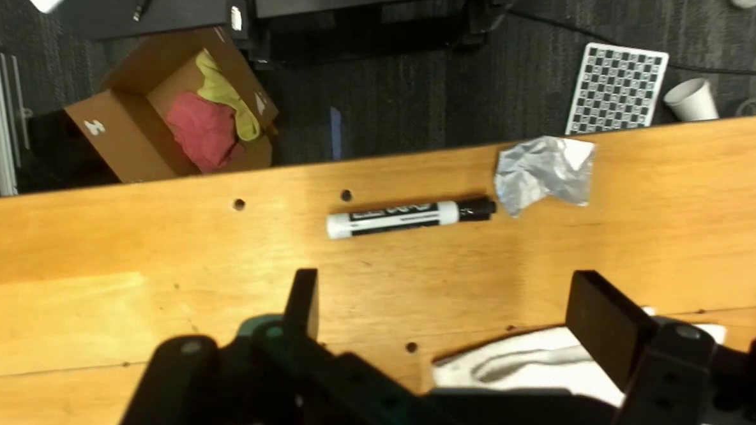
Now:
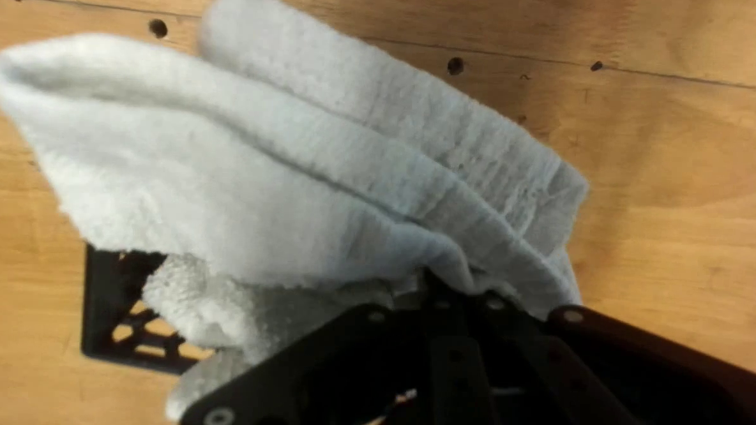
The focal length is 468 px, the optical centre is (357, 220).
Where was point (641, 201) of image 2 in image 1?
hidden
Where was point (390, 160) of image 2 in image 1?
out of view
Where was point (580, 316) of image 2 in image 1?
on the gripper
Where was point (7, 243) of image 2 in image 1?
out of view
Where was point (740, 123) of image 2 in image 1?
hidden
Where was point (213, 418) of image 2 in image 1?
on the gripper
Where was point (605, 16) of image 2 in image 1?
[506, 298]
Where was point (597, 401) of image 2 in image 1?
on the gripper
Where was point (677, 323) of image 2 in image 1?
out of view
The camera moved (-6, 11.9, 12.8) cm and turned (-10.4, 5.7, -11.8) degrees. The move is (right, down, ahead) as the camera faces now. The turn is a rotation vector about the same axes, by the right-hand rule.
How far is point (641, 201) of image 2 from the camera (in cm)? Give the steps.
Match in image 1: hidden, so can't triangulate
Depth by eye ≈ 28.6 cm
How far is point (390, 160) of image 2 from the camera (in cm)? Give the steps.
Match in image 1: out of view, so can't triangulate
Depth by eye ≈ 12.3 cm
